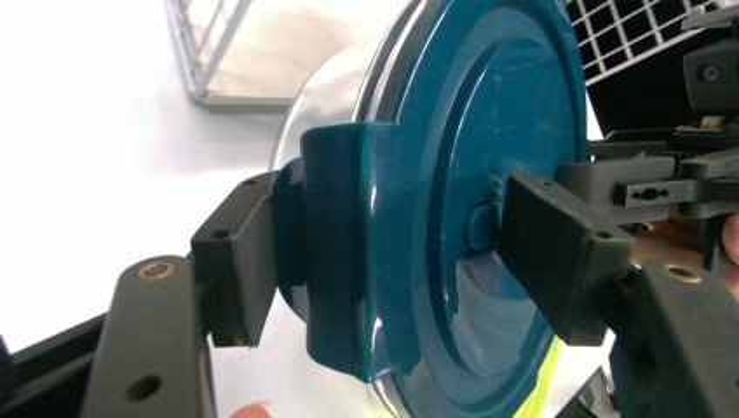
Query: Has the spot at pixel (6,255) got more than 14 in of space between it and the camera?
Result: No.
Query: Could you work out the distance between the spot at pixel (525,18) and the spot at pixel (394,286) in inches?
Result: 3.6 in.
Query: Depth estimate for the spot at pixel (394,286), please. (Unit: inches)
Result: 3.3 in.
Query: Give me the depth of the spot at pixel (389,180). (Unit: inches)
Result: 3.1 in.
Query: Range to the spot at pixel (368,241) in inches?
Result: 3.0 in.
Query: What's the distance from my viewpoint to the spot at pixel (525,18) in inches?
Result: 4.5 in.
Query: Depth to the spot at pixel (277,324), please. (Unit: inches)
Result: 8.4 in.
